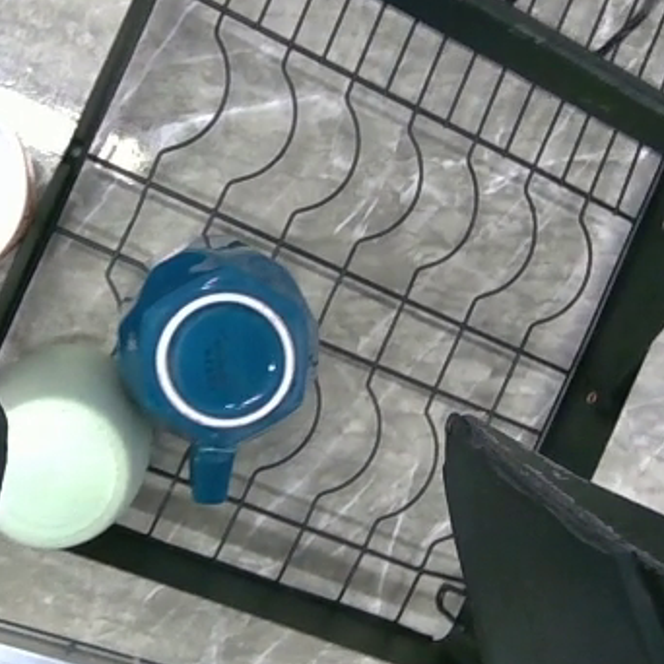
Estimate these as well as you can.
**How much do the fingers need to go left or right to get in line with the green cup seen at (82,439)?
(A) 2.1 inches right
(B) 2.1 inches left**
B

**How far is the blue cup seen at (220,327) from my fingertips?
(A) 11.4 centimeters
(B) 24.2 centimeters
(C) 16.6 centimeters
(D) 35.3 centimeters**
A

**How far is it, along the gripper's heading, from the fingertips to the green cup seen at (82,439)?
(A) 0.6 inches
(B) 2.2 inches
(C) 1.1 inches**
B

